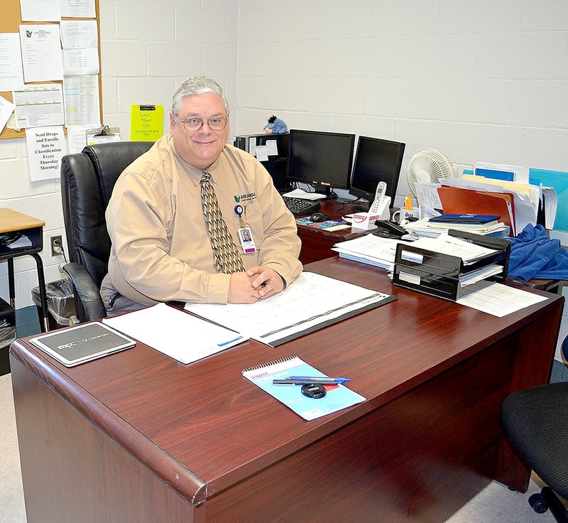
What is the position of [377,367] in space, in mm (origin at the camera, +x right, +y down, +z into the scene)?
(216, 244, 1377)

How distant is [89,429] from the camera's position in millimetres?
1242

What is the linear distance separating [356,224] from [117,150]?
1.17 metres

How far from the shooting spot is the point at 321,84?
357 centimetres

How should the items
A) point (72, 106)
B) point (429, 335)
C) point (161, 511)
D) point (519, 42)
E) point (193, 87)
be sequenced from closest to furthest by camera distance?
point (161, 511) → point (429, 335) → point (193, 87) → point (519, 42) → point (72, 106)

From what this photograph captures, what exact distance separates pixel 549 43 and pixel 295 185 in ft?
5.29

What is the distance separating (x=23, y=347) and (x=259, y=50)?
2.97 metres

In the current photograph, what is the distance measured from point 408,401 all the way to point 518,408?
0.30 m

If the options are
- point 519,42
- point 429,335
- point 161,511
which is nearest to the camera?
point 161,511

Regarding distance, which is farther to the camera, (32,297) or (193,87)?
(32,297)

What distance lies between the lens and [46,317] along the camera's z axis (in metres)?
2.74

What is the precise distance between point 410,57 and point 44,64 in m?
1.91

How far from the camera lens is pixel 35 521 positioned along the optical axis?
1584mm

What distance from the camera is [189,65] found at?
3811 mm

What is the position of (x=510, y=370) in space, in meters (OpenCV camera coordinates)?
(0.80, 0.38, 2.10)

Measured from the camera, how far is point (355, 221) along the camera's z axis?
2820 millimetres

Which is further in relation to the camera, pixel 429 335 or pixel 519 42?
pixel 519 42

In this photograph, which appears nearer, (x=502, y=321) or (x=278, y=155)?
(x=502, y=321)

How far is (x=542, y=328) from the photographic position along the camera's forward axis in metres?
2.00

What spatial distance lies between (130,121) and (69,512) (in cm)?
265

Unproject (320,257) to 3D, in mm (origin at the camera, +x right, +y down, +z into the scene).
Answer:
(177, -19, 2879)

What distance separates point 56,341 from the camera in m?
1.44

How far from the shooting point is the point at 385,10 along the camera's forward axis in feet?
10.4
